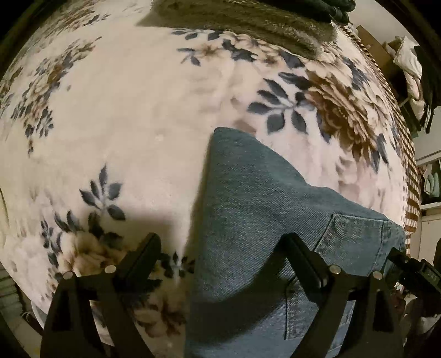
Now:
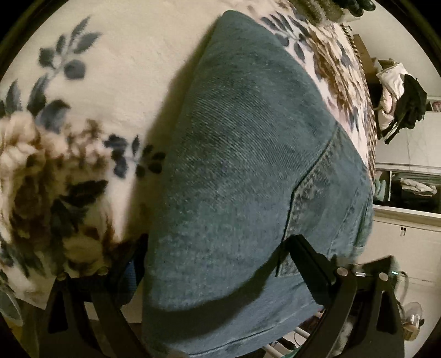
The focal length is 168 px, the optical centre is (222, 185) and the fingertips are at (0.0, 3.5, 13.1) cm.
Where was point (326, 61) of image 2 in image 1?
[334, 105]
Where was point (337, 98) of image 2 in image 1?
[353, 148]
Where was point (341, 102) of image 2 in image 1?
[358, 149]
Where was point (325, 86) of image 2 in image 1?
[335, 146]
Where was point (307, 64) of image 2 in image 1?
[310, 133]
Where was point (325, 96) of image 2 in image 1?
[336, 160]
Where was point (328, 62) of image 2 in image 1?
[337, 104]
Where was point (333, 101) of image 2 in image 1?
[347, 156]
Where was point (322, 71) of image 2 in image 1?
[331, 125]
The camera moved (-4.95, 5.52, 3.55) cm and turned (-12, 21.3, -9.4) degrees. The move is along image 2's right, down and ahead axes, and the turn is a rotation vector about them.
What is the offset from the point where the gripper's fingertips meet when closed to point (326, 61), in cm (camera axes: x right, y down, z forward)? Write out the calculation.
In image 1: (334, 105)
Lens distortion: too large to triangulate
Estimated depth ≈ 15.5 cm
Right of the camera ≈ 15.0 cm
Down from the camera ≈ -18.0 cm
Offset = (right, down, depth) − fingertips = (15.0, -18.0, 15.5) − (0.0, 3.5, 13.1) = (15.0, -21.5, 2.4) cm
Between the fingers? no
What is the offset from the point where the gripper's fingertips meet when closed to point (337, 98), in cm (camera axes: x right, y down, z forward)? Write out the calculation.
In image 1: (353, 148)
Lens distortion: too large to triangulate
Estimated depth ≈ 16.9 cm
Right of the camera ≈ 16.0 cm
Down from the camera ≈ -12.1 cm
Offset = (right, down, depth) − fingertips = (16.0, -12.1, 16.9) − (0.0, 3.5, 13.1) = (16.0, -15.6, 3.8) cm
Between the fingers? no
